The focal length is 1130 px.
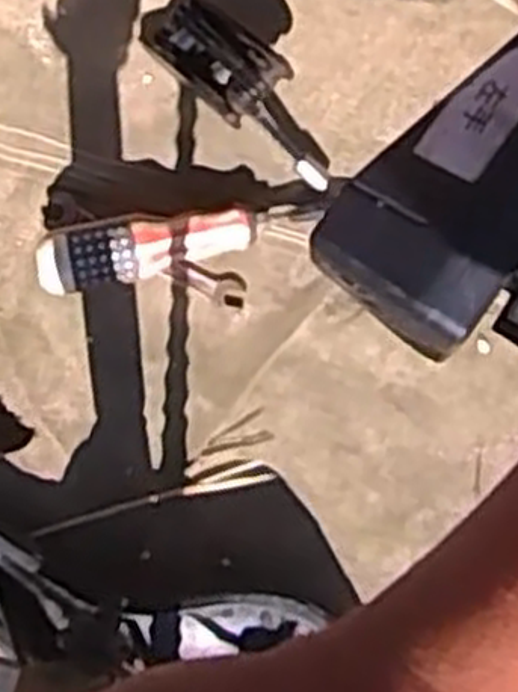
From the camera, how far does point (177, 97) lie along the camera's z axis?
0.63m

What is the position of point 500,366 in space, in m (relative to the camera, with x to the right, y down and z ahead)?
(0.129, 0.010, 0.617)

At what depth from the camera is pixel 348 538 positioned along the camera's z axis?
600 mm

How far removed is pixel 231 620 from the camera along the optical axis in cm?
56.6

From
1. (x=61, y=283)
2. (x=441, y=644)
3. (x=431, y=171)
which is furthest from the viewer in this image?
(x=61, y=283)

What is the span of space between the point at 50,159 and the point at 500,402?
27.8 cm

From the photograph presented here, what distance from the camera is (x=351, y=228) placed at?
0.18m

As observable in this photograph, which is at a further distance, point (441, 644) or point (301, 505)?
point (301, 505)

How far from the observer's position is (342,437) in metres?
0.60

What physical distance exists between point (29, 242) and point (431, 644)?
0.49 metres

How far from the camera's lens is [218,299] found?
60.9 cm

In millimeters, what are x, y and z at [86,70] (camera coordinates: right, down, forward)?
(-98, -156, 629)

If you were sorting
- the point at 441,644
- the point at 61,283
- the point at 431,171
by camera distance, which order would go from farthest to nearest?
the point at 61,283
the point at 431,171
the point at 441,644

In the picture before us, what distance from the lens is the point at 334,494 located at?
0.60 meters

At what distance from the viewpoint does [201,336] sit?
0.61 m

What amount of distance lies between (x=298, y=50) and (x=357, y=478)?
0.24 m

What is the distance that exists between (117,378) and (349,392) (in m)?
0.12

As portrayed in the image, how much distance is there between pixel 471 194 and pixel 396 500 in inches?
17.41

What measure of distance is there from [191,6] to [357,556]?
30.8 centimetres

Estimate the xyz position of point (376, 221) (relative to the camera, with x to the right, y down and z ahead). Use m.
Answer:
(0.018, -0.019, 0.175)

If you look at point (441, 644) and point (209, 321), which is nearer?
point (441, 644)

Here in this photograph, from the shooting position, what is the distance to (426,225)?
0.17 metres

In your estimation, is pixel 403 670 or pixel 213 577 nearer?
pixel 403 670
